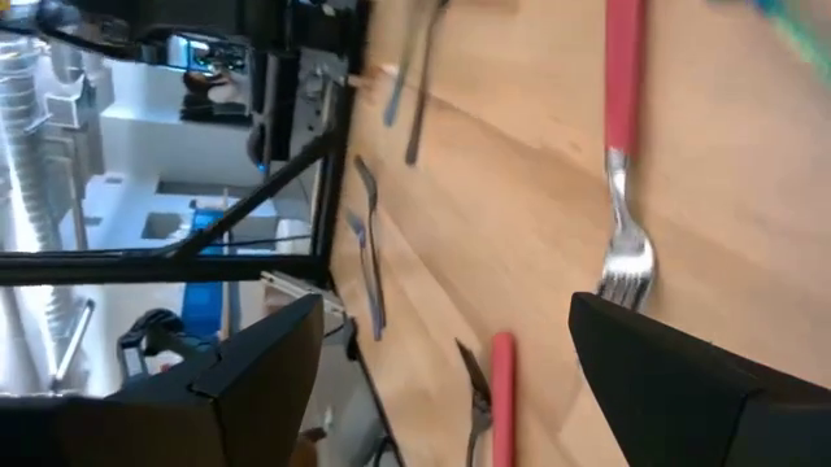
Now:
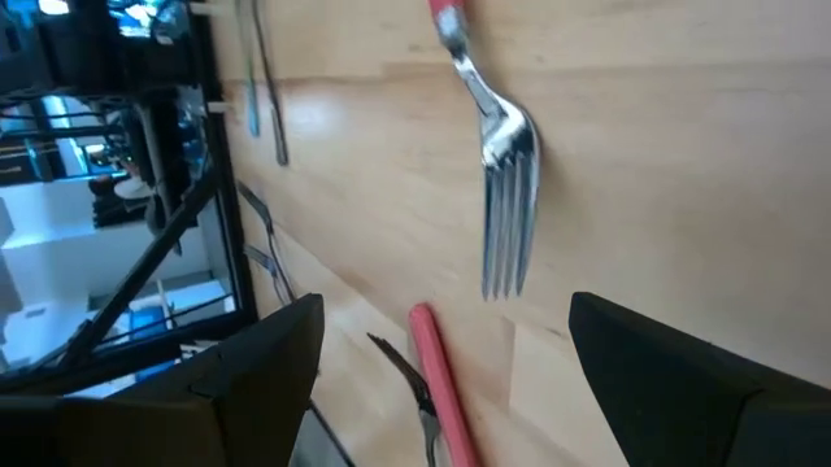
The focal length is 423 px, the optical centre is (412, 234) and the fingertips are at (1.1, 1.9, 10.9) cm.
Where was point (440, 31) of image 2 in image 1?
[606, 158]
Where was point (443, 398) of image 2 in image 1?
[501, 410]
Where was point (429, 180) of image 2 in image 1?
[550, 248]
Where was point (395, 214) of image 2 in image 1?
[507, 255]
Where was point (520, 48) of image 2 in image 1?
[665, 201]
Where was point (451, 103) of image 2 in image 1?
[592, 204]
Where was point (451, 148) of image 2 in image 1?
[579, 236]
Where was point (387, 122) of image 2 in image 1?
[527, 186]
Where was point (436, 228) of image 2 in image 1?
[542, 284]
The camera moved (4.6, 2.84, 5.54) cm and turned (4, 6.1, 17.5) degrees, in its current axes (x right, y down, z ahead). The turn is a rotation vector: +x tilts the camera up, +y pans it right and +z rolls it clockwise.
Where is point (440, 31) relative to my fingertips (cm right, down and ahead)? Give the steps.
In image 1: (606, 158)
Lens distortion: small
Without the rotation = (606, 158) rotated by (-4, -6.1, -17.5) degrees = (527, 145)
Shift in y = 145 - 31 = 114 px
Pixels from centre = 145 - 234 = -89 px
Depth = (focal length * move down - pixels from centre * move ahead) / shift = (423 * 2.84 - (-89) * 5.54) / 114 = (1201.32 - (-493.06)) / 114 = 1694.38 / 114 = 14.9 cm
Right of the camera = (x - centre x) * depth / focal length = (440 - 412) * 14.9 / 423 = 1.0 cm
Down from the camera = (y - centre y) * depth / focal length = (31 - 234) * 14.9 / 423 = -7.2 cm
From the fingertips = (right, down, depth) - fingertips = (1.0, -7.2, 14.9) - (1.1, 1.9, 10.9) = (-0.1, -9.1, 4.0) cm
Is that point where the fingertips would close? no
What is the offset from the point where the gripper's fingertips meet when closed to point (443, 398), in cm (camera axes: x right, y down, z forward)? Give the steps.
In image 1: (501, 410)
Lens distortion: small
Without the rotation = (501, 410) rotated by (-4, -6.1, -17.5) degrees = (511, 412)
Shift in x = 511 - 443 = 68 px
Pixels from centre = 511 - 412 = 99 px
Depth = (focal length * move right - pixels from centre * move ahead) / shift = (423 * 4.6 - 99 * 5.54) / 68 = (1945.8 - 548.46) / 68 = 1397.34 / 68 = 20.5 cm
Right of the camera = (x - centre x) * depth / focal length = (443 - 412) * 20.5 / 423 = 1.5 cm
Down from the camera = (y - centre y) * depth / focal length = (398 - 234) * 20.5 / 423 = 7.9 cm
From the fingertips = (right, down, depth) - fingertips = (1.5, 7.9, 20.5) - (1.1, 1.9, 10.9) = (0.4, 6.0, 9.6) cm
Is that point where the fingertips would close? no
